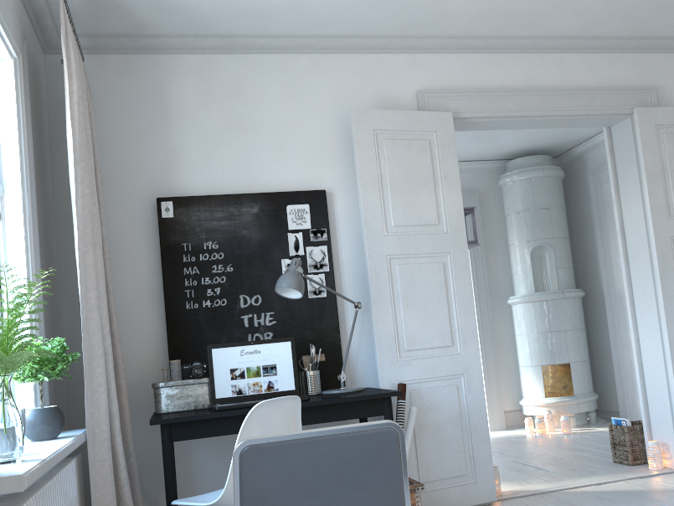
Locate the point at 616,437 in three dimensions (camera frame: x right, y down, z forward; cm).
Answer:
(196, 130, 511)

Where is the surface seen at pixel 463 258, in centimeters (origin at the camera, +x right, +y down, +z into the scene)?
(75, 3, 441)

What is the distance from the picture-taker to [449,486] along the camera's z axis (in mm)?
4143

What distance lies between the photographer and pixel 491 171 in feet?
26.1

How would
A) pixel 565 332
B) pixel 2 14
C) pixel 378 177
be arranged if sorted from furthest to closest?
pixel 565 332, pixel 378 177, pixel 2 14

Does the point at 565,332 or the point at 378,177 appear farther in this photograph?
the point at 565,332

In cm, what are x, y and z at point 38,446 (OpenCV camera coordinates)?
(-105, 68, 263)

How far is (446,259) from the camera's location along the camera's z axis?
437cm

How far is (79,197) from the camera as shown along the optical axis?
3.20m

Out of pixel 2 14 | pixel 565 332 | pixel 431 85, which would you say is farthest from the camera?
pixel 565 332

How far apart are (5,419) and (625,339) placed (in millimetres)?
6165

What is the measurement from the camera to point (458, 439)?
4.21m

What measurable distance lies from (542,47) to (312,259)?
80.7 inches

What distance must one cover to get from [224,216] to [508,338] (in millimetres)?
4434

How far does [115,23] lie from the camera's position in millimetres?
4030

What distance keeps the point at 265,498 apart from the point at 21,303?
0.98 meters

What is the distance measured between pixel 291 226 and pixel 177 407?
1.20 metres

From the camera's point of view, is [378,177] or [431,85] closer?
[378,177]

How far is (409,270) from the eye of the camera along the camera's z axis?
4.27 m

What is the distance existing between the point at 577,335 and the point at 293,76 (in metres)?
4.24

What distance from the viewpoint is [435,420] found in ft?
13.7

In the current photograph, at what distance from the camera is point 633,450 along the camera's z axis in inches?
196
